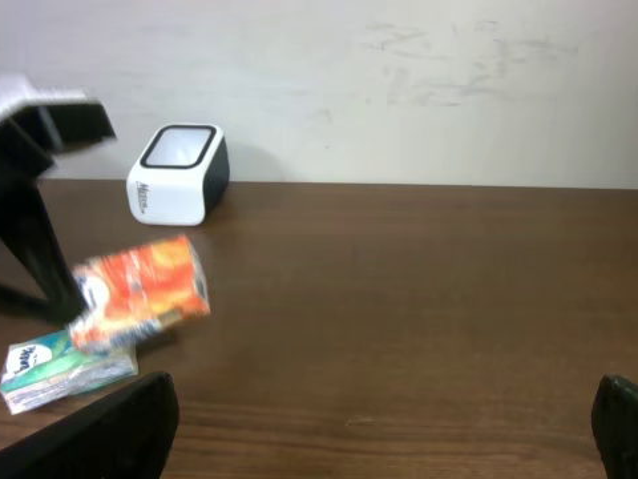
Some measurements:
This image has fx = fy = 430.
teleop here, will the white barcode scanner fit between the pads at 20 centimeters open? Yes or no?
Yes
